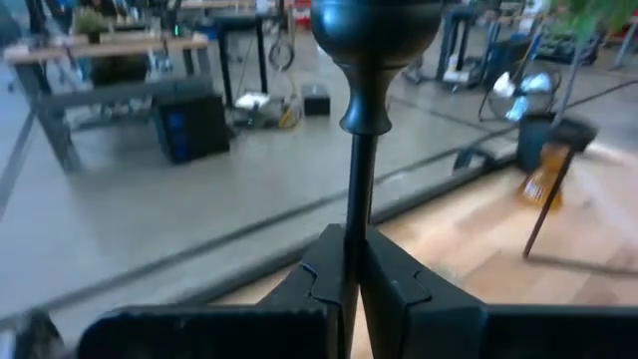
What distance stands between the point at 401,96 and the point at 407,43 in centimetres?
333.5

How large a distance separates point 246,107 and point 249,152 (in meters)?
0.762

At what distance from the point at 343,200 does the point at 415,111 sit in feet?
4.650

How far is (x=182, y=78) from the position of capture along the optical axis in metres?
2.481

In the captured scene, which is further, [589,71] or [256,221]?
[589,71]

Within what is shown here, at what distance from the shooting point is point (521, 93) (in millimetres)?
2966

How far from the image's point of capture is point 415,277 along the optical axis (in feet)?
0.226

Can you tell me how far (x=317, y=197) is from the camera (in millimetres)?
1939

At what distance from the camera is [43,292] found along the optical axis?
1.514m

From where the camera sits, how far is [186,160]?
2466 millimetres

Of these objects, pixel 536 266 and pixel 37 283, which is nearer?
pixel 536 266

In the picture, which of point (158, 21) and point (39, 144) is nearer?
point (158, 21)

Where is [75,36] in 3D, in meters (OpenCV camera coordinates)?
(-1.667, -0.987, 2.157)

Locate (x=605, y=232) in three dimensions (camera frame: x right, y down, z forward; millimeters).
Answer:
(341, 61, 383)

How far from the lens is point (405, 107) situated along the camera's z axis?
295.7cm

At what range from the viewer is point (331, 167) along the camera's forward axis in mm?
2227

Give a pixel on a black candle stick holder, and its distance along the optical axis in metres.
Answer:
(371, 60), 0.069 metres

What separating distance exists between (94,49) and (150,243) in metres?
1.357
